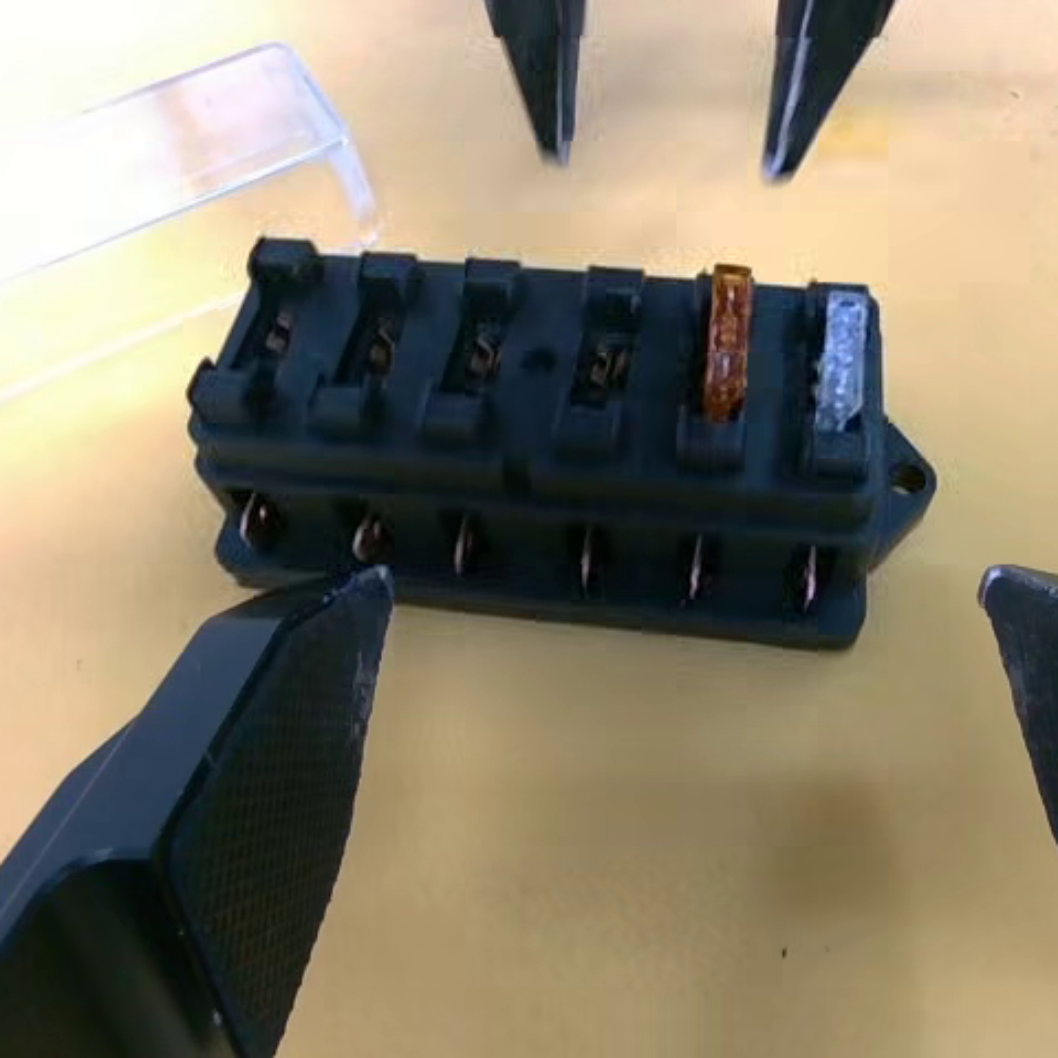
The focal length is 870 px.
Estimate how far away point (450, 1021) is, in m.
0.099
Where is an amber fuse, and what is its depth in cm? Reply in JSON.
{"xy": [730, 314], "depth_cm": 11.2}
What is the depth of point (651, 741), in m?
0.118
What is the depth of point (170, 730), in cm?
6.4
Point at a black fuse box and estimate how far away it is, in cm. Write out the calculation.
Position in the image: (486, 428)
Endpoints: (192, 414), (932, 475)
Size in the image = √((932 − 192)² + (475 − 414)²) = 743 px
Actual size ≈ 10.4 cm
Distance from the camera = focal length × actual size ÷ size in the image = 870 × 10.4 ÷ 743 = 12.2 cm
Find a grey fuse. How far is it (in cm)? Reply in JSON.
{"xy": [838, 386], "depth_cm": 10.8}
